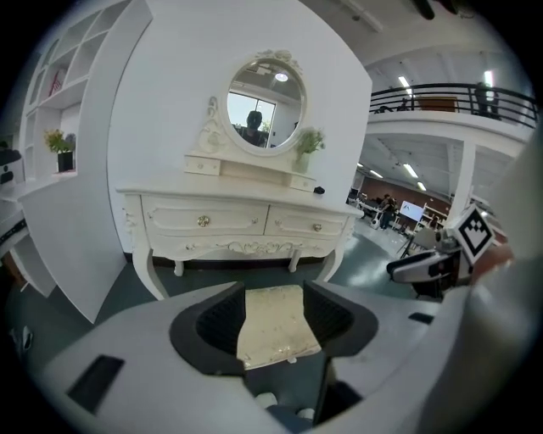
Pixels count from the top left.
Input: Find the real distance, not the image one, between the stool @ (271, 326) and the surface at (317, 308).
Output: About 34.9cm.
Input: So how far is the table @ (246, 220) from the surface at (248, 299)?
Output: I'd say 26.9cm.
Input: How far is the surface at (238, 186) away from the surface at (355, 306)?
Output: Roughly 43.6cm.
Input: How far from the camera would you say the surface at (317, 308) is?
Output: It's about 8.1cm away.
